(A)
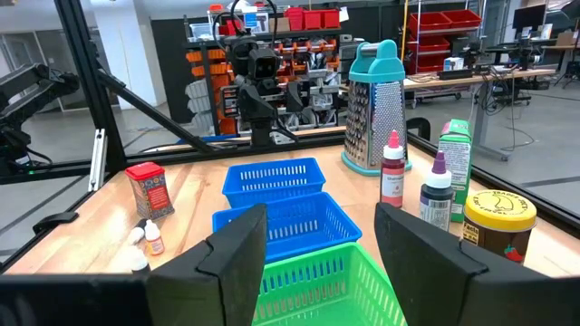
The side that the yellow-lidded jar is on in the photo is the right.
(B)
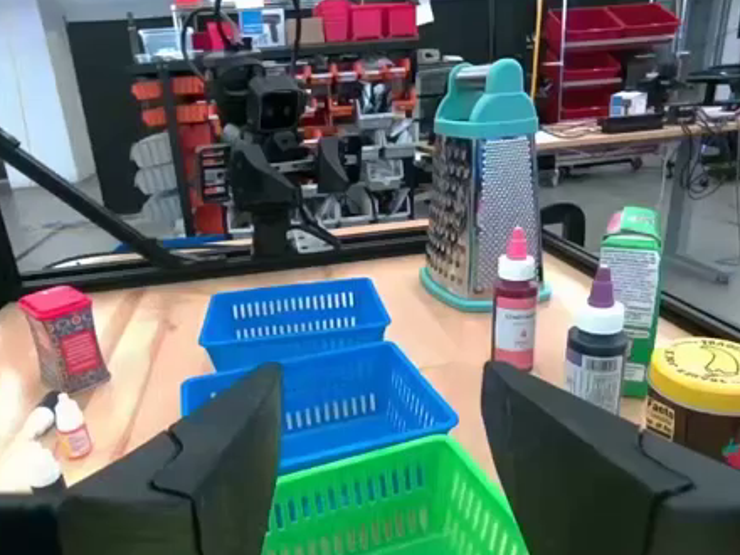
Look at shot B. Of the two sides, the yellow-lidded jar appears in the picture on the right.
